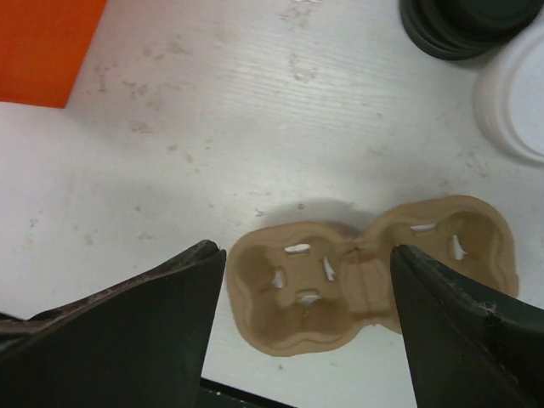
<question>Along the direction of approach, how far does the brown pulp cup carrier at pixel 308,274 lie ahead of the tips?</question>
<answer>That'd be 8.0 cm.</answer>
